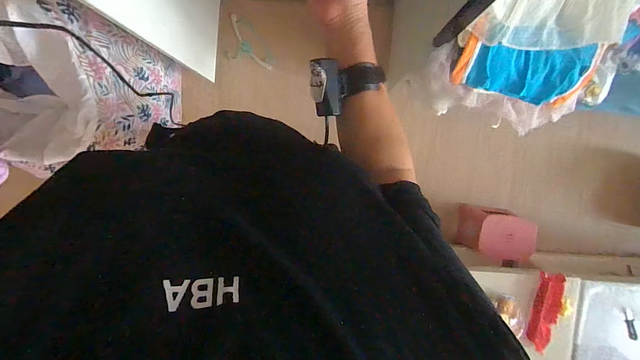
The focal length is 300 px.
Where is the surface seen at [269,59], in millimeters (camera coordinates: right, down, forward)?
(-220, -525, 1296)

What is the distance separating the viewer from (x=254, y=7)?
1.226 metres

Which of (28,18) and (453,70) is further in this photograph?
(28,18)

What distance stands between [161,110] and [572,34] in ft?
4.183

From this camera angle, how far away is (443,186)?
1.516m

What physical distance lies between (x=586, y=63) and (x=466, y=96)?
25.8 centimetres

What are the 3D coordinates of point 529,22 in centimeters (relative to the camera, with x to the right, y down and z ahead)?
(45.5, -34.2, 63.7)

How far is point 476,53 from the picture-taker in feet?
2.185

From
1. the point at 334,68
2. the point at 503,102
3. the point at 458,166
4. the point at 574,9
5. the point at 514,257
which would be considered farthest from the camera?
the point at 458,166

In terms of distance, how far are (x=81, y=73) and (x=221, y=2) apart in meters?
0.643

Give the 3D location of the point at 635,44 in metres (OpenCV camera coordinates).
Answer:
(0.888, -0.383, 0.820)

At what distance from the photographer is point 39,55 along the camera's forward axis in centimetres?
87.7

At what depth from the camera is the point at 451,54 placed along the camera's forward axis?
67.6 centimetres

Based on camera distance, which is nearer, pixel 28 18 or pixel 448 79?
pixel 448 79

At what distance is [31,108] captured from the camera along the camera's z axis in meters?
1.084

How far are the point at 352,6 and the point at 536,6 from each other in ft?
1.674

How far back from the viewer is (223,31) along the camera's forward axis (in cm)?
129.8

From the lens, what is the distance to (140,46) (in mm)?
1059

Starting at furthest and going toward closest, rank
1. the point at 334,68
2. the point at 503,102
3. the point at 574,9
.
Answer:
1. the point at 503,102
2. the point at 574,9
3. the point at 334,68

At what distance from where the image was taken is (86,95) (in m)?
0.836

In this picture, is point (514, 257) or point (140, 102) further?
point (514, 257)

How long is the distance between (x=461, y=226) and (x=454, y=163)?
30.5cm

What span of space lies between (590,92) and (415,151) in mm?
690
